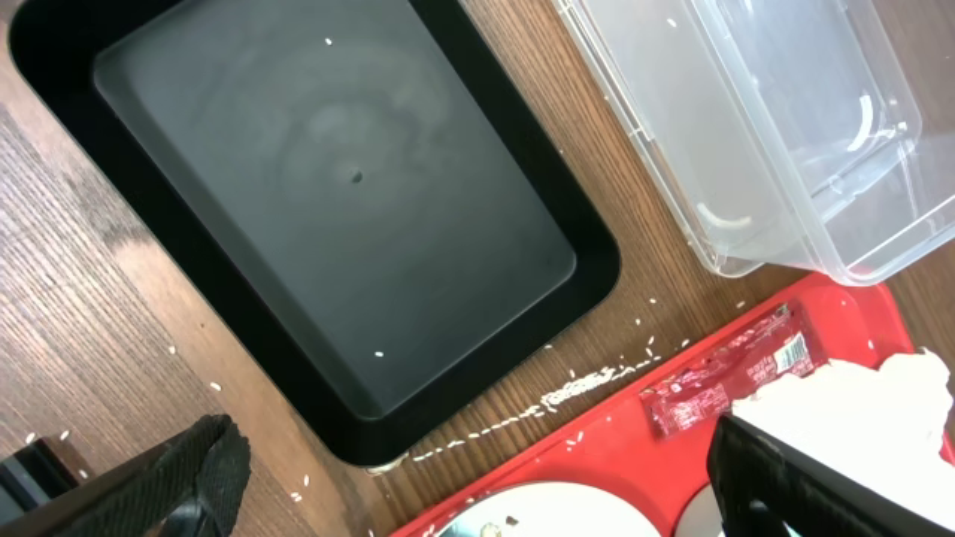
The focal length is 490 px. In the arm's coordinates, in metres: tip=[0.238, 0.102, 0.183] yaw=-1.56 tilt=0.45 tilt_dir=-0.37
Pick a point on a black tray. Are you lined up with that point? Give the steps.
Black tray: at (314, 136)
Going straight down, the gripper lands at: (418, 312)
Offset right in the picture: about -0.060 m
Offset up in the picture: about 0.101 m
Picture right, in the arm's axes = (cos(yaw), sin(yaw)) = (cos(-1.56), sin(-1.56)) = (0.011, -1.000)
Picture up, in the arm's axes = (-sin(yaw), cos(yaw)) = (1.000, 0.011)
Move = offset right * picture right + offset up * picture up = -0.060 * (0.011, -1.000) + 0.101 * (1.000, 0.011) = (0.100, 0.061) m
New position = tip + move = (0.238, 0.102) + (0.100, 0.061) = (0.338, 0.163) m
Length of the move = sqrt(0.100^2 + 0.061^2) = 0.117 m
Lined up (within 0.02 m)? 0.117 >= 0.02, so no
